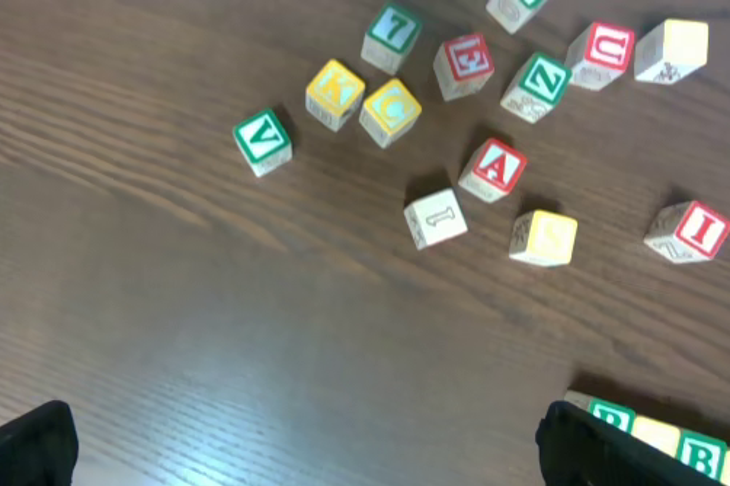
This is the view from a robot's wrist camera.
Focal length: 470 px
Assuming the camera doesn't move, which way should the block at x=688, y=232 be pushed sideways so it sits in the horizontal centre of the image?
Left.
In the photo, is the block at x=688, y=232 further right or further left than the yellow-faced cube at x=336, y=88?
Right.
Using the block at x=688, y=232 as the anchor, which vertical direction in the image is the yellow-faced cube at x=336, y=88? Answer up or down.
Up.
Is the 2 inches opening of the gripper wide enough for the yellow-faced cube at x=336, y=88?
Yep.
